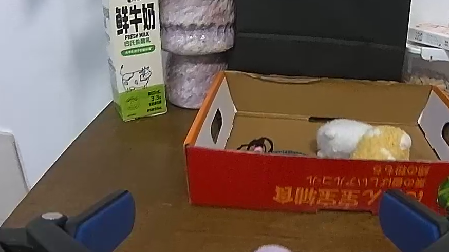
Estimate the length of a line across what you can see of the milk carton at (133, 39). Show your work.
Real size ≈ 7.7 cm
Edge pixels: (107, 42), (160, 38)
Apparent size = √((160 − 107)² + (42 − 38)²) = 53 px
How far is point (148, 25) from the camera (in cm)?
52.7
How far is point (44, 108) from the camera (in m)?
0.764
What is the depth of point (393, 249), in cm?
32.9
